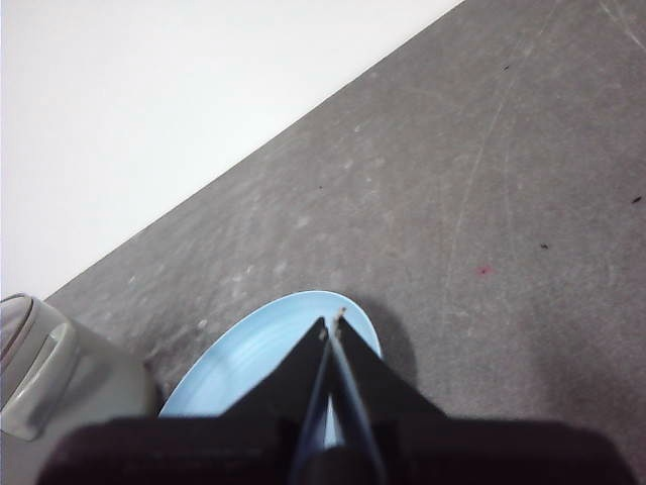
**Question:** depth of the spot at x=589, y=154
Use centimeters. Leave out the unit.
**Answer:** 29.4

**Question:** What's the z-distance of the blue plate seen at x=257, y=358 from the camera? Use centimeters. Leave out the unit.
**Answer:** 35.1

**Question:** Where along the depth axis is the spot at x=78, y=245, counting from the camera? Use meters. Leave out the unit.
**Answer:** 0.914

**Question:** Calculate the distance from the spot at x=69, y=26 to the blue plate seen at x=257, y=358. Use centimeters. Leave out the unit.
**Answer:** 62.7

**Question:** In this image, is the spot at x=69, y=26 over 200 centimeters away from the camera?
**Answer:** no

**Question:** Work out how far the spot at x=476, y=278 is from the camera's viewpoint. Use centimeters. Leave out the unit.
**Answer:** 28.0

